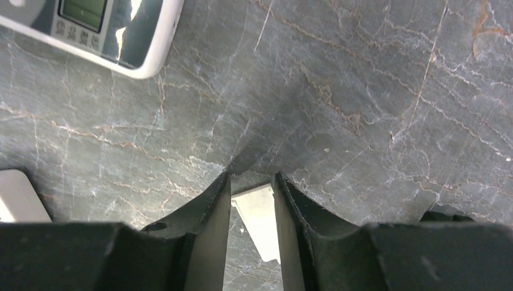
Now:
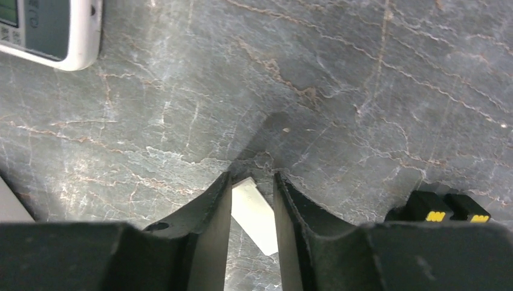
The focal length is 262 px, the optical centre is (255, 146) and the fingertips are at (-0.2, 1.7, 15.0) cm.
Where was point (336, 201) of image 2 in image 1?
[359, 217]
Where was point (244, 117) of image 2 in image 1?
[291, 135]
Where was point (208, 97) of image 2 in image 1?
[261, 114]
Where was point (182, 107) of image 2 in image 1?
[234, 121]
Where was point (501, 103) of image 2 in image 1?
[509, 141]
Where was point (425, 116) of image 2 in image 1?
[447, 147]
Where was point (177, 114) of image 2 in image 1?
[228, 128]
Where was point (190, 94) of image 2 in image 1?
[245, 109]
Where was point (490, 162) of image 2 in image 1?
[493, 190]
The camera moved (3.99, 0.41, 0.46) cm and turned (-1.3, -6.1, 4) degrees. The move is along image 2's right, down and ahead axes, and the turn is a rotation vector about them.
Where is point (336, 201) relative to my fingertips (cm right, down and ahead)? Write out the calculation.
Same point in image 1: (359, 217)
Lens distortion: small
With the camera's turn undone = (359, 217) rotated by (1.3, 6.1, -4) degrees = (397, 205)
Shift in x = 397 - 336 = 61 px
Pixels from centre = 397 - 255 = 142 px
Depth = (focal length * move right - pixels from centre * move ahead) / shift = (262 * 3.99 - 142 * 0.46) / 61 = (1045.38 - 65.32) / 61 = 980.06 / 61 = 16.1 cm
Right of the camera = (x - centre x) * depth / focal length = (336 - 255) * 16.1 / 262 = 5.0 cm
Down from the camera = (y - centre y) * depth / focal length = (201 - 146) * 16.1 / 262 = 3.4 cm
From the fingertips = (right, down, depth) - fingertips = (5.0, 3.4, 16.1) - (-0.2, 1.7, 15.0) = (5.2, 1.7, 1.1) cm
Between the fingers? no
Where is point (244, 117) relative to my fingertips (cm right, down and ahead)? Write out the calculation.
Same point in image 1: (291, 135)
Lens distortion: small
With the camera's turn undone = (291, 135) rotated by (1.3, 6.1, -4) degrees = (319, 125)
Shift in x = 319 - 244 = 75 px
Pixels from centre = 319 - 255 = 64 px
Depth = (focal length * move right - pixels from centre * move ahead) / shift = (262 * 3.99 - 64 * 0.46) / 75 = (1045.38 - 29.44) / 75 = 1015.94 / 75 = 13.5 cm
Right of the camera = (x - centre x) * depth / focal length = (244 - 255) * 13.5 / 262 = -0.6 cm
Down from the camera = (y - centre y) * depth / focal length = (117 - 146) * 13.5 / 262 = -1.5 cm
From the fingertips = (right, down, depth) - fingertips = (-0.6, -1.5, 13.5) - (-0.2, 1.7, 15.0) = (-0.4, -3.2, -1.5) cm
Between the fingers? no
